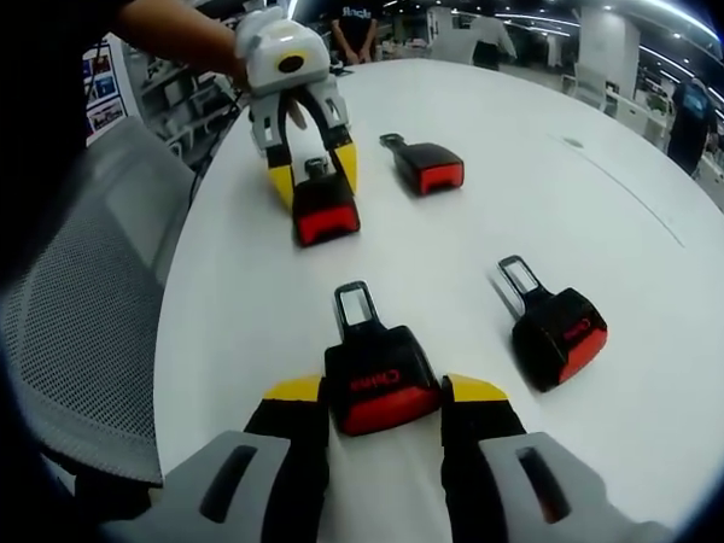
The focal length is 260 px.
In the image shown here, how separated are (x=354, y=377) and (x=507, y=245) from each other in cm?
15.0

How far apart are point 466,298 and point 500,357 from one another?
0.045m

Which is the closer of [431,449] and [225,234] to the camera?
[431,449]

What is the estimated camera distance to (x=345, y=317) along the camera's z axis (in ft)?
0.492

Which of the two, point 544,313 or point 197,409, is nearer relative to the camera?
point 544,313

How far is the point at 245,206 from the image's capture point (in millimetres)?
277

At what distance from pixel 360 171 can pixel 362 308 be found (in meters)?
0.182

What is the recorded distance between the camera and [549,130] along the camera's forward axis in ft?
1.048

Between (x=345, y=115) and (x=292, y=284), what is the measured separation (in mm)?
169

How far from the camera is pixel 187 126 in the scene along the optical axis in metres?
1.767

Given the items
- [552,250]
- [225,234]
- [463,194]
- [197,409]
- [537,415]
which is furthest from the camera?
[225,234]

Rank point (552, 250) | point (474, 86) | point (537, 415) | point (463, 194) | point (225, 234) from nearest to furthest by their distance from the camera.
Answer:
point (537, 415) → point (552, 250) → point (463, 194) → point (225, 234) → point (474, 86)

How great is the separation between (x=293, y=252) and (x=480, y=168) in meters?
0.219

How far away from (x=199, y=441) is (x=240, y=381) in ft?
0.188

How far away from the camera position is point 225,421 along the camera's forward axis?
0.125 m

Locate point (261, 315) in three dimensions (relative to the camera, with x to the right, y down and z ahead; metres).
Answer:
(-0.073, 0.032, 0.174)

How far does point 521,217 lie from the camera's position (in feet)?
0.629

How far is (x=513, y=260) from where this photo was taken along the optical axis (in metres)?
0.159

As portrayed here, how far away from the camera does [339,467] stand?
0.104 meters

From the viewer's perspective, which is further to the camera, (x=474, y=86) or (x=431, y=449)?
(x=474, y=86)

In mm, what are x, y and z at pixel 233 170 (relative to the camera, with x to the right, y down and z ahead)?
(-217, -167, 366)

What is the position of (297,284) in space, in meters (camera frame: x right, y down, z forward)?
(-0.048, 0.009, 0.187)

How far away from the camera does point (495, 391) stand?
0.269ft
